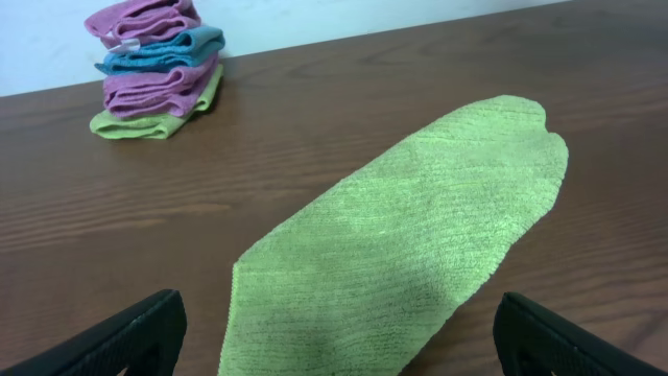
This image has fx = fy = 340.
Give the depth of point [243, 236] relative to the camera.
About 29.3 cm.
Straight-line distance, point [63, 18] to point [618, 50]?
About 81.0 cm.
I'd like to know how much farther point [63, 18] is than point [112, 197] from where the camera is.
About 15.8 cm.
